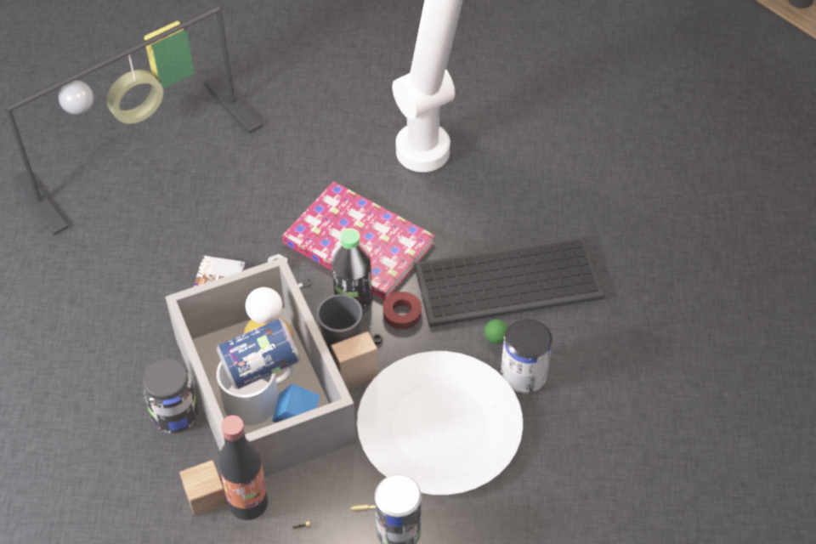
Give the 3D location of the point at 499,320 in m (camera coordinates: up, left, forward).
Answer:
(-0.079, -0.150, 2.176)

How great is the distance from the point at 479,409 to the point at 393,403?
0.453ft

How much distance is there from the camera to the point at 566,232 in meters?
2.329

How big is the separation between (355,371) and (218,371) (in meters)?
0.215

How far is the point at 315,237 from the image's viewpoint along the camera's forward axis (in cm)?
229.5

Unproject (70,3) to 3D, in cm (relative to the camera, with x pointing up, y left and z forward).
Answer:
(54.3, 68.3, 268.8)

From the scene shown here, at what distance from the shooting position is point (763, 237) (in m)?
2.321

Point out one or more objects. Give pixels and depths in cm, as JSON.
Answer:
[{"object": "cup", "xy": [339, 319], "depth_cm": 215.0}, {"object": "bottle", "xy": [353, 269], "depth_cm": 212.1}]

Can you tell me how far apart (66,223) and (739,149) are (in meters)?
1.225

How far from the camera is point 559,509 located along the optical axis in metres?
2.006

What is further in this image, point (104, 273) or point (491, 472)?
point (104, 273)

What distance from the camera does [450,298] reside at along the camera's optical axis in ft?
7.303

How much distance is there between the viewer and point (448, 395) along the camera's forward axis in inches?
83.59

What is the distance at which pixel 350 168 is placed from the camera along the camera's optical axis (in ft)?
7.937

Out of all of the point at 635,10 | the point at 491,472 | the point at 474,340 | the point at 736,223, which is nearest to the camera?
the point at 491,472

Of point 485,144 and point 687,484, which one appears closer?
point 687,484

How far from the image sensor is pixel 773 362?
7.102 ft

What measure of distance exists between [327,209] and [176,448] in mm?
516
